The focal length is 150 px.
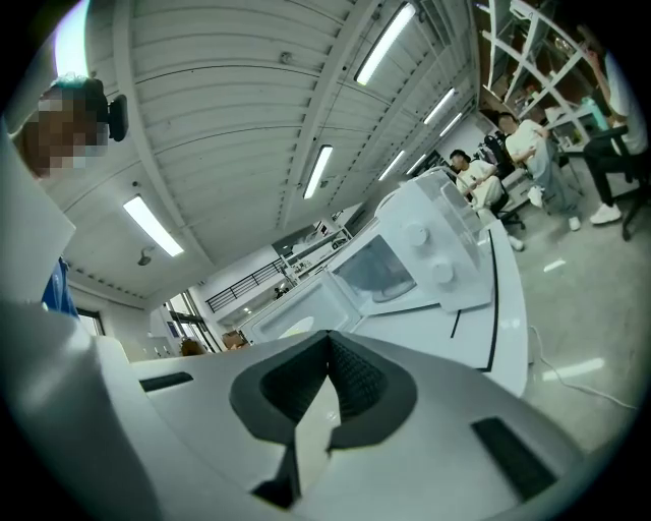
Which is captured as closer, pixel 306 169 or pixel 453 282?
pixel 453 282

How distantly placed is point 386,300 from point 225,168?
227.0 centimetres

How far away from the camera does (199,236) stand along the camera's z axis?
220.4 centimetres

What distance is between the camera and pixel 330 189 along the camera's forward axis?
374.3 centimetres

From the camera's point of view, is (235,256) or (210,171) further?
(235,256)

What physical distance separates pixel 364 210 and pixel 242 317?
469.4 cm

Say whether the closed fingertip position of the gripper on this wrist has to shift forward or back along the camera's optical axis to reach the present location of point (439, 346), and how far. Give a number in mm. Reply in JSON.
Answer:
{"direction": "forward", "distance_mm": 107}

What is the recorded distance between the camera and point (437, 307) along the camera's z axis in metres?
0.293

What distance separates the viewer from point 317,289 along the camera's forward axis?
20.39 inches

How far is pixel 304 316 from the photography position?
47.6 centimetres

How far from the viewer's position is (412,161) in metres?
3.961

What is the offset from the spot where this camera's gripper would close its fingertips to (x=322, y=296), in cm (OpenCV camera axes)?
(-0.5, 8.3, 41.0)

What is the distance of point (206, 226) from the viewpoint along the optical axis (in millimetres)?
2167

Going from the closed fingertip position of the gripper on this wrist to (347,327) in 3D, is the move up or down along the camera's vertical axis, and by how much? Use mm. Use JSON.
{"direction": "down", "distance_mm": 188}

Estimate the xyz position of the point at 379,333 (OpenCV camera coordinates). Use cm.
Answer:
(14.9, 21.3, 39.0)

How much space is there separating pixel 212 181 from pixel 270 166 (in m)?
0.883

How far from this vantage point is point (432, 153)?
3.551m

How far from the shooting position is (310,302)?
1.628ft

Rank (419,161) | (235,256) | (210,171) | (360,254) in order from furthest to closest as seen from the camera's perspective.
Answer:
(419,161) → (235,256) → (210,171) → (360,254)

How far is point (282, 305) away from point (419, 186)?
1.500ft

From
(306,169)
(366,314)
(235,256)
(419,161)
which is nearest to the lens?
(366,314)

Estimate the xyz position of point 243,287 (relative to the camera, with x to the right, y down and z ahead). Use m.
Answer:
(-2.177, 0.805, 3.712)

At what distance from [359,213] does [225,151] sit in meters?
3.743

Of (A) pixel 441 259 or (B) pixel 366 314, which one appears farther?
(B) pixel 366 314

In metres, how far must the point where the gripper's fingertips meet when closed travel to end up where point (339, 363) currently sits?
0.029

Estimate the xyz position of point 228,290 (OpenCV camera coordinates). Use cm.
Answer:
(-261.8, 89.9, 364.8)

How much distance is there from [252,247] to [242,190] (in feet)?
5.122
